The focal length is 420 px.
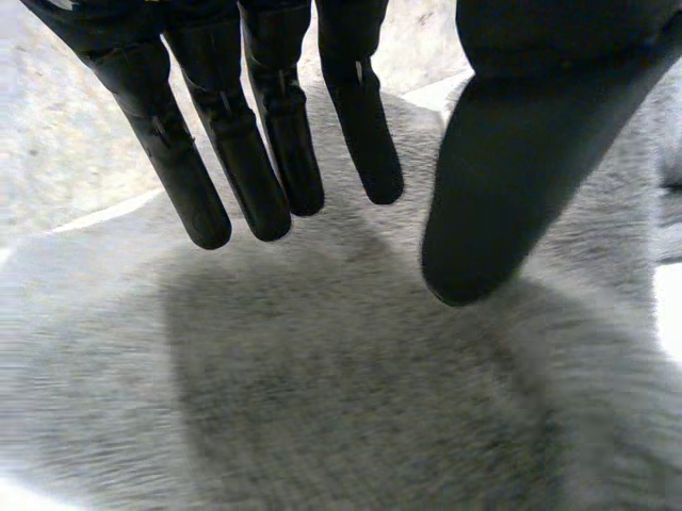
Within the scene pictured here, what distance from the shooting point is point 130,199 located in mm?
598

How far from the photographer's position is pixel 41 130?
53.4 centimetres

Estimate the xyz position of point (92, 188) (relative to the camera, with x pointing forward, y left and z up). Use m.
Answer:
(0.576, 0.347, 0.097)

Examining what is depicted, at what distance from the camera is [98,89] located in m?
0.545

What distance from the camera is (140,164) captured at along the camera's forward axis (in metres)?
0.592

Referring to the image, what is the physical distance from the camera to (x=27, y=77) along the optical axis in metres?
0.512

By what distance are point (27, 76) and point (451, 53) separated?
0.644m

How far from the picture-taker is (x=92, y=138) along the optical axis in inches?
22.03

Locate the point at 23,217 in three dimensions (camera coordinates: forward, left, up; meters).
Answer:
(0.554, 0.425, 0.055)

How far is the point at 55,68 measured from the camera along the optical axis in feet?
1.711

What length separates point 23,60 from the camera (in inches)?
19.95

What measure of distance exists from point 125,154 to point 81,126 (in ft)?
0.200

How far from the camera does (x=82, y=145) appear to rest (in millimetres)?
557

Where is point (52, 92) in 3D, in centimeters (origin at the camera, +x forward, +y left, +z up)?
(52.7, 36.8, 21.3)

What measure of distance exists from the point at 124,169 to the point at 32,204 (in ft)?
0.405
